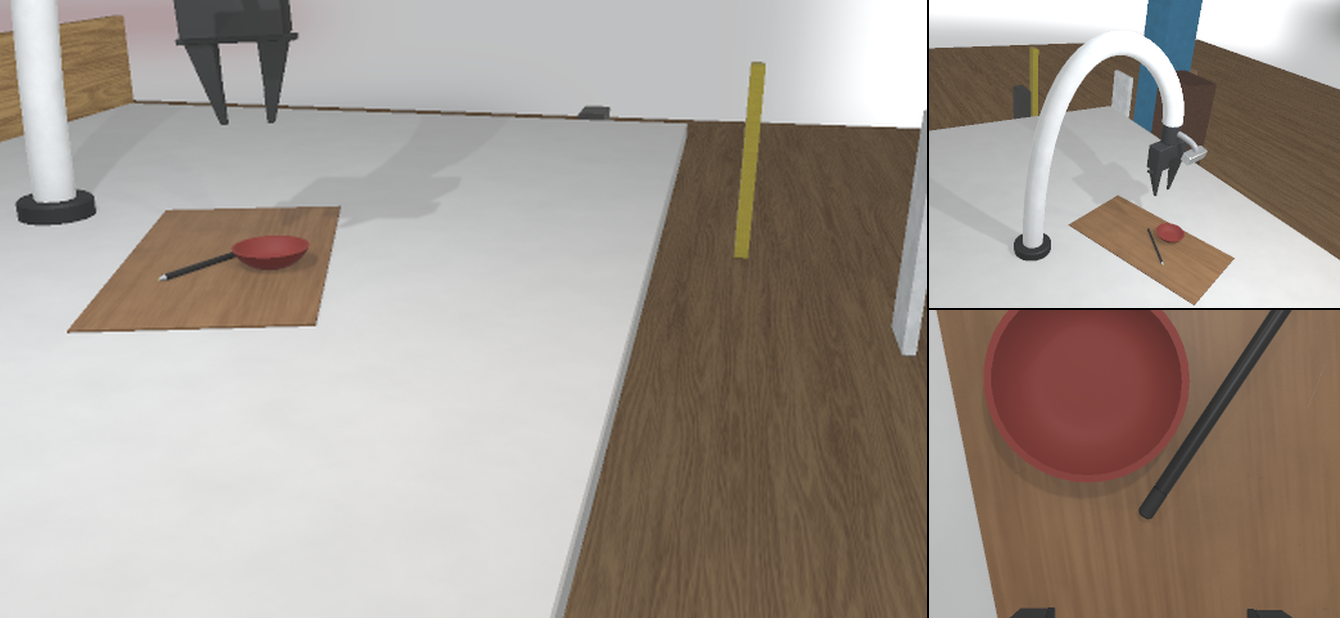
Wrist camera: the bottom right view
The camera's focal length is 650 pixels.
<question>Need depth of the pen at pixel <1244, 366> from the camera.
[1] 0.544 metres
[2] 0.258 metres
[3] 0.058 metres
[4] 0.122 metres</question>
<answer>2</answer>
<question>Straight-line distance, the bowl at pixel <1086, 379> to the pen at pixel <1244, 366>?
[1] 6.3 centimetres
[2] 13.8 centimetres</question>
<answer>1</answer>
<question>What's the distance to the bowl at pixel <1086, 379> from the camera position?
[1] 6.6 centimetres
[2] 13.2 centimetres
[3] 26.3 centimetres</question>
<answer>3</answer>
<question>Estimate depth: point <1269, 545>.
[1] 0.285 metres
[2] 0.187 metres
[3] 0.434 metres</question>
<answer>1</answer>
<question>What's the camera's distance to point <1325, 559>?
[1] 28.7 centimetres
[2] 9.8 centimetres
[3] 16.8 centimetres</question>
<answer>1</answer>
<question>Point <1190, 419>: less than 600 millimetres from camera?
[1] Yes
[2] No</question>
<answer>1</answer>
